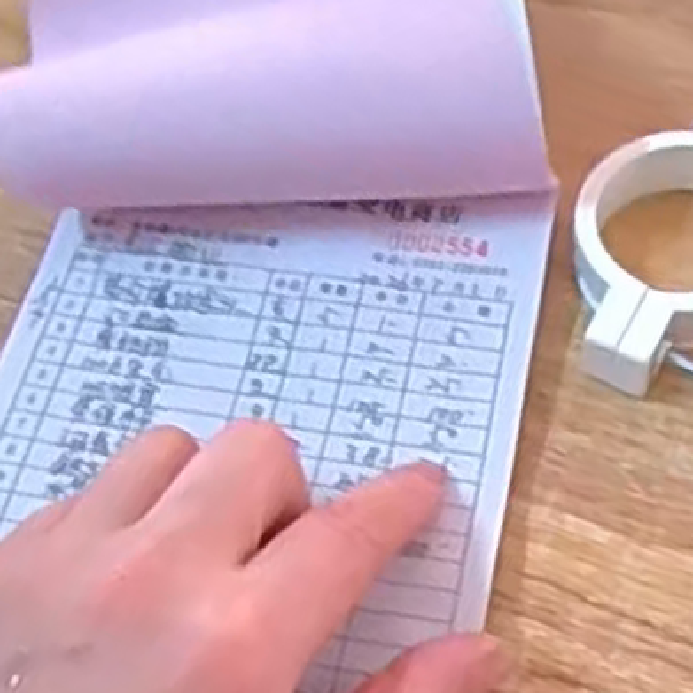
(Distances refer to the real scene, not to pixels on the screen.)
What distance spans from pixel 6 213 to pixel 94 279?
0.047m

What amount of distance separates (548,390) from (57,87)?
14.6 cm

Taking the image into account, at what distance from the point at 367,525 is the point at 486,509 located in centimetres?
4.2

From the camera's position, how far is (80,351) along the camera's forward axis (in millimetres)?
331

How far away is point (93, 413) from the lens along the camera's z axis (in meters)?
0.321

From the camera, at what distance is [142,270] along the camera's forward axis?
0.341 m

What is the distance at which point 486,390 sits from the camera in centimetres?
31.2

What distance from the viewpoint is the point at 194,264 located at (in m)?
0.339

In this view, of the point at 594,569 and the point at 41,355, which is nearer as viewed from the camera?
the point at 594,569

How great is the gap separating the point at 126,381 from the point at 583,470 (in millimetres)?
115

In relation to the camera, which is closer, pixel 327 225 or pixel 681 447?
pixel 681 447

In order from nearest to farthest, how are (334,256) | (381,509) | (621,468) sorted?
(381,509) < (621,468) < (334,256)

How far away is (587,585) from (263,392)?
9.1 centimetres

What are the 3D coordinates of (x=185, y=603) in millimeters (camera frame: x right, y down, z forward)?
(-29, 46, 236)

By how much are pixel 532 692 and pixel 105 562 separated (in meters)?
0.096

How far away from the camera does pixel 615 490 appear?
0.987 ft

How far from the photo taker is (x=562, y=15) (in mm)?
384

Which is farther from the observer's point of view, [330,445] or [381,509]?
[330,445]

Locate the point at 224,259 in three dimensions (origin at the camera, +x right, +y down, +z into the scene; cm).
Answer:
(-3.2, -2.3, 33.9)

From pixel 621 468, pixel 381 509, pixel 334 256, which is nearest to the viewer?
pixel 381 509

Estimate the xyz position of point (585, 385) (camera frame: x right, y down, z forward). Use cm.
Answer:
(6.0, 1.0, 31.7)

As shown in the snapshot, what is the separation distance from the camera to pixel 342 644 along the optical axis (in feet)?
0.916

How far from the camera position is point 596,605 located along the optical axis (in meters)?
0.284
